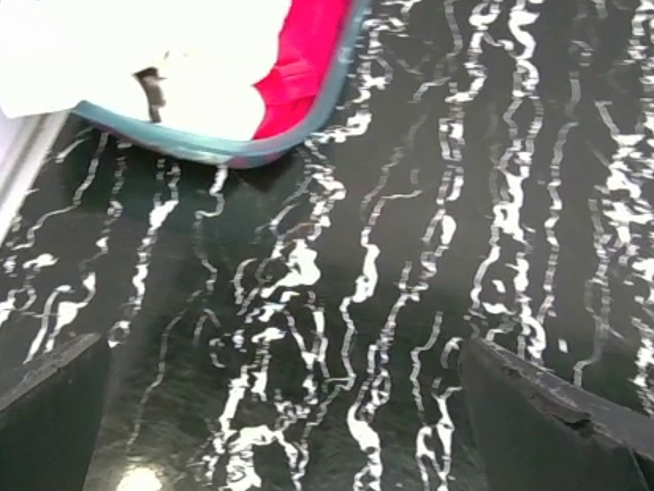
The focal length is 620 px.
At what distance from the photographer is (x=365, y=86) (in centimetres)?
58.3

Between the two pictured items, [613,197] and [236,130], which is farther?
[613,197]

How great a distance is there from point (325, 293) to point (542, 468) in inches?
15.48

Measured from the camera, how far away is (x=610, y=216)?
559 millimetres

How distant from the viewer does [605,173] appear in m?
0.58

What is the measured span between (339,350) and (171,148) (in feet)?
0.67

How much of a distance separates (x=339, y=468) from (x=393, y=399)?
0.07 m

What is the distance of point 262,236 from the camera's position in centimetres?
50.9

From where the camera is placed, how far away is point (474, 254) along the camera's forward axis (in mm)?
527

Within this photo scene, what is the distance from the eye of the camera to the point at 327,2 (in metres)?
0.56

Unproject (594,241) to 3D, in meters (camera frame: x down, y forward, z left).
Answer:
(-0.003, 0.547, -0.231)

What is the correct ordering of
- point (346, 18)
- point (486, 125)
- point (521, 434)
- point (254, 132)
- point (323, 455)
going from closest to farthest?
point (521, 434) < point (323, 455) < point (254, 132) < point (346, 18) < point (486, 125)

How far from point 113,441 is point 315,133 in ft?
1.01

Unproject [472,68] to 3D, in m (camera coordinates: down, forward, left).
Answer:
(-0.168, 0.606, -0.139)

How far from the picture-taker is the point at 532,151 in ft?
1.89

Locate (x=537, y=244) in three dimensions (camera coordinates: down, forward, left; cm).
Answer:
(0.0, 53.9, -18.0)

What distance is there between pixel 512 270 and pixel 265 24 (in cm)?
29.4

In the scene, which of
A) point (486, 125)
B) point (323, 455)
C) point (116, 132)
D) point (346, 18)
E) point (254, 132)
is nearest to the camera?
point (323, 455)

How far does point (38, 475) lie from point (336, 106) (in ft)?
1.64

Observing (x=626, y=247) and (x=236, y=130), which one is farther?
(x=626, y=247)

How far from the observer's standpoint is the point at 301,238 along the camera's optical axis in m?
0.51

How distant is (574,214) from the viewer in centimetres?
55.5
